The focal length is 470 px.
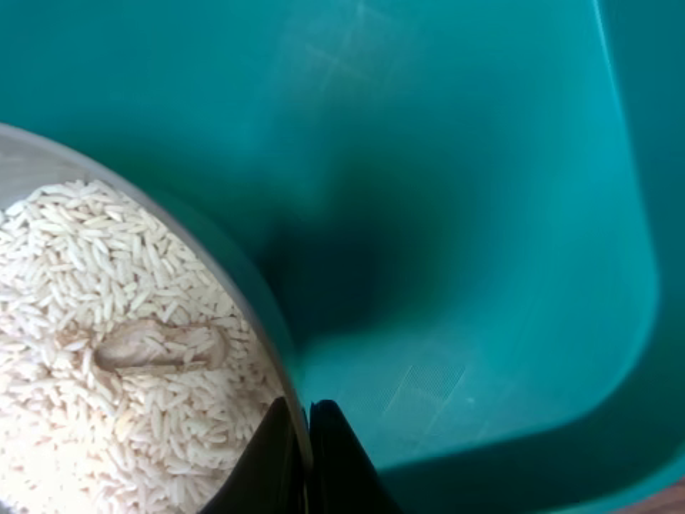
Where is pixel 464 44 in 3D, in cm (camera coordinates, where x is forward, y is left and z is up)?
(10.6, -2.7, 4.8)

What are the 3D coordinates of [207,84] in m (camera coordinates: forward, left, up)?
(0.108, 0.032, 0.041)

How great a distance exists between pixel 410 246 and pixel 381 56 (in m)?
0.045

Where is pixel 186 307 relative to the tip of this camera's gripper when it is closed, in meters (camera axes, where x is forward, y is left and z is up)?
(0.006, 0.026, 0.023)

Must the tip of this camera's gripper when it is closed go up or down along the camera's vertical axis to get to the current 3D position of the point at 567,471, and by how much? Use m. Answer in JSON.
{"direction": "down", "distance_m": 0.020}

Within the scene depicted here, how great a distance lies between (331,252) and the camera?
0.382 feet

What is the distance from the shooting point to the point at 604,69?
107 mm

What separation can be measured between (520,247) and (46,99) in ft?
0.401

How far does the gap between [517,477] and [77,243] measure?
122 mm

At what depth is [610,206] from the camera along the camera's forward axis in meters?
0.113

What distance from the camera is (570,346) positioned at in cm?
12.1

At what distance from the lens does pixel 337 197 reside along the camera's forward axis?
4.47 inches

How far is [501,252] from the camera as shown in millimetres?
116

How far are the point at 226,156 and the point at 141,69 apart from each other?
0.094 feet

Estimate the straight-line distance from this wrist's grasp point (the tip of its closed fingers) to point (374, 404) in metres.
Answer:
0.035

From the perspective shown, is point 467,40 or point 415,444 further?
point 415,444

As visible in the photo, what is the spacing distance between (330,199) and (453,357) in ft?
0.169

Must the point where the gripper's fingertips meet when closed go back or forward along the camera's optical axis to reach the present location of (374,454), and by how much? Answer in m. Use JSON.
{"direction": "forward", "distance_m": 0.033}

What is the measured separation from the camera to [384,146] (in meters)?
0.111

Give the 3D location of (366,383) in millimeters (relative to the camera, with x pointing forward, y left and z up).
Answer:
(124, -6, -34)

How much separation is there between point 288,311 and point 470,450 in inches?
2.43

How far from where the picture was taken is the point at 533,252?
116 millimetres

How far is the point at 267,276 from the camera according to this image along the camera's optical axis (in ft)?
0.388

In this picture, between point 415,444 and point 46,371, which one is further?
point 415,444
